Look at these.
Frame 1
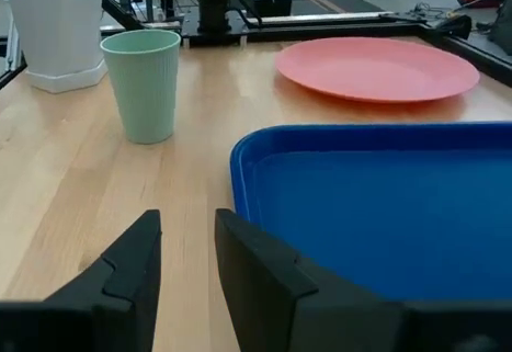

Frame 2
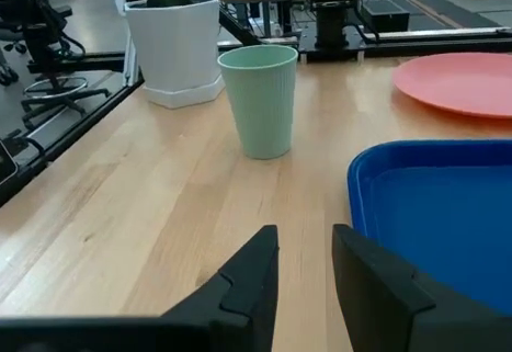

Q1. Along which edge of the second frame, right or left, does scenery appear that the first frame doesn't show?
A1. left

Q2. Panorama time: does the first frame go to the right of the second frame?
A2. yes

